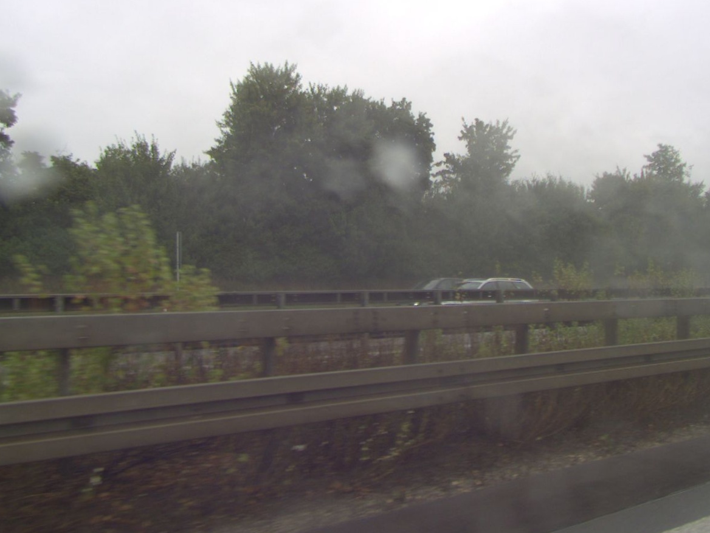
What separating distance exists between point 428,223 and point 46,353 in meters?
37.2

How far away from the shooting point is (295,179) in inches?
1267

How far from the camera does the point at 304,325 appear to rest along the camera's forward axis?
165 inches

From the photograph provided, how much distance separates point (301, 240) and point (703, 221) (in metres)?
41.6

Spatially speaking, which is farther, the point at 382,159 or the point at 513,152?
the point at 513,152

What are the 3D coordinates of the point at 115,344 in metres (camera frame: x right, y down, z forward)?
(-1.47, 0.46, 3.60)

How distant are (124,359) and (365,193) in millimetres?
30590

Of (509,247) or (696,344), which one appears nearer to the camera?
(696,344)

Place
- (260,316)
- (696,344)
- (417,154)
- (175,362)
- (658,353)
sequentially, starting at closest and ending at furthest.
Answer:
(175,362) < (260,316) < (658,353) < (696,344) < (417,154)

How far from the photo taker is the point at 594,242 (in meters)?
46.5

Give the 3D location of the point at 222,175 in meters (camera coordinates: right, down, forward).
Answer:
(-7.01, -4.59, 31.10)

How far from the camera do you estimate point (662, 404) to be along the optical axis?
6.35 m

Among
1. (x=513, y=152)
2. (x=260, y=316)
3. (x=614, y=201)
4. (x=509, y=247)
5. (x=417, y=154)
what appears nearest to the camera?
(x=260, y=316)

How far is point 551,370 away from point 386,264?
1153 inches

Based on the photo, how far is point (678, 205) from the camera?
53.5 metres

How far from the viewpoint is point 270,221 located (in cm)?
3169

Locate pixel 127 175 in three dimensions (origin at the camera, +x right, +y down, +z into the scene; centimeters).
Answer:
(-1085, -415, 2783)

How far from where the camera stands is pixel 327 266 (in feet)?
106

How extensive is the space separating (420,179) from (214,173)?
12865mm

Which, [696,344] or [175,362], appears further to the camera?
[696,344]

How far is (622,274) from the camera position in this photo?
11.9m

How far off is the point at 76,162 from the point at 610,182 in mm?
43523

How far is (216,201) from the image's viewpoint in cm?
3069
